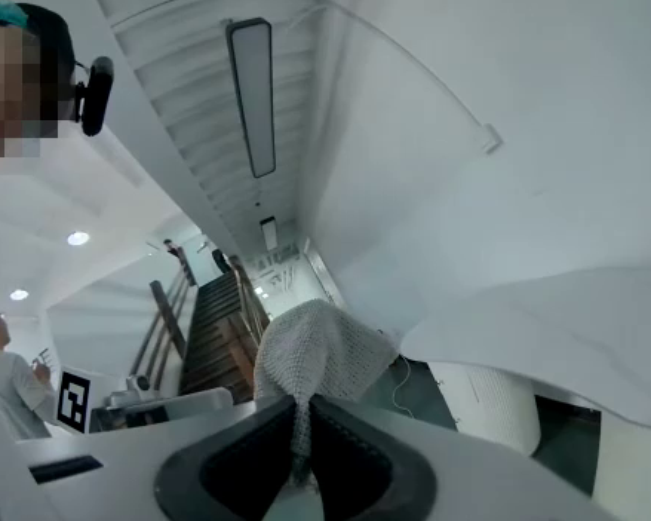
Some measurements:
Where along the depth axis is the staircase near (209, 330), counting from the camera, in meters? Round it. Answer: 3.08
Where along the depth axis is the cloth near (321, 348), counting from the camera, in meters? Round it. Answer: 0.11
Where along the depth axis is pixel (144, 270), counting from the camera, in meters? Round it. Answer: 2.94
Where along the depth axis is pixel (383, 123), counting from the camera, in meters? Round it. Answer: 1.18
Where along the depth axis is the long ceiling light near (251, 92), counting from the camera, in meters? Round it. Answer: 1.00
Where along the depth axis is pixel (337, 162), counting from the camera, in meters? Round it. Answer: 1.84
